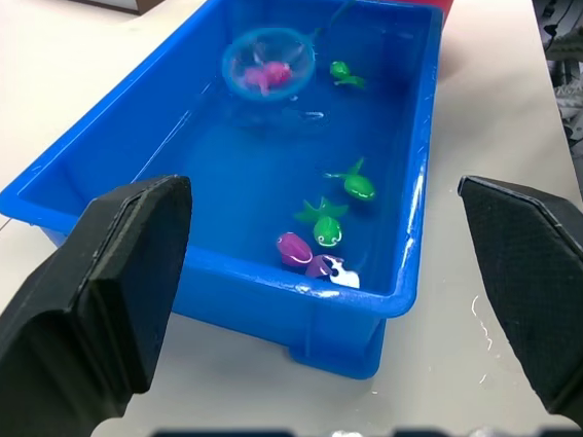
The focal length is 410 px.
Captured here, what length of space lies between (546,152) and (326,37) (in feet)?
0.673

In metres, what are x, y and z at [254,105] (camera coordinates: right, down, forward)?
(-0.031, -0.093, 0.329)

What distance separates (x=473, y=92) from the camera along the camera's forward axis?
1.220 feet

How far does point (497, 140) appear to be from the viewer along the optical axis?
1.074ft

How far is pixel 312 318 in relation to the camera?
17.5cm

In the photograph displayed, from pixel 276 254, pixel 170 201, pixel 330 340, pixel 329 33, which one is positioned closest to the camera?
pixel 170 201

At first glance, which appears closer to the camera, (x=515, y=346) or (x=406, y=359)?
(x=515, y=346)

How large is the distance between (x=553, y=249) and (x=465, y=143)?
0.279m

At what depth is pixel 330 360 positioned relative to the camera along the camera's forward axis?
0.204m

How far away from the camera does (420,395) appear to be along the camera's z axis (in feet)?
0.655

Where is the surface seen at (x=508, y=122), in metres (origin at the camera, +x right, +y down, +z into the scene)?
(0.189, -0.084, 0.345)

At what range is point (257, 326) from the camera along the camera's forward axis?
20.2 cm

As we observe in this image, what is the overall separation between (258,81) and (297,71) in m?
0.031

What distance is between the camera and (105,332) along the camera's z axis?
60mm

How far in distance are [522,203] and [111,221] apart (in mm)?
73

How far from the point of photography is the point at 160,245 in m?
0.074

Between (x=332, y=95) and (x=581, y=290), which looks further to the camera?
(x=332, y=95)

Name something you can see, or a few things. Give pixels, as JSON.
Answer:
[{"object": "round blue-rimmed net", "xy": [268, 62]}]
